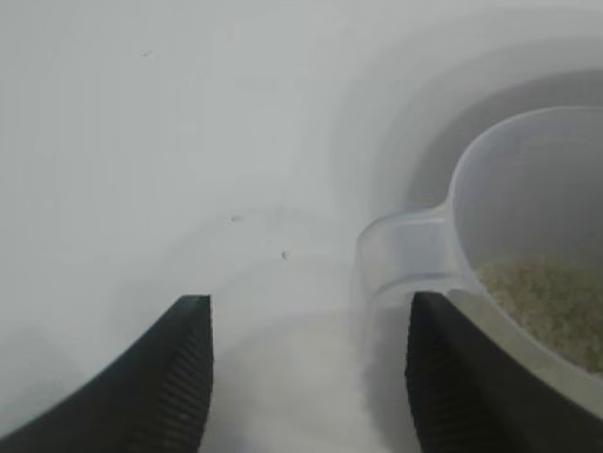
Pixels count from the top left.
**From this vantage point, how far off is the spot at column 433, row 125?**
I'd say 0.26m.

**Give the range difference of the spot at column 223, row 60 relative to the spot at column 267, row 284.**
By about 0.07m.

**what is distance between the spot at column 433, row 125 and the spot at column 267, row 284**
Best guess: 0.10m.

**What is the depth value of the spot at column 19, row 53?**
Around 0.29m.

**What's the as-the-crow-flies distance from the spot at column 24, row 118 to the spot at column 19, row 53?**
About 0.05m, straight-line.

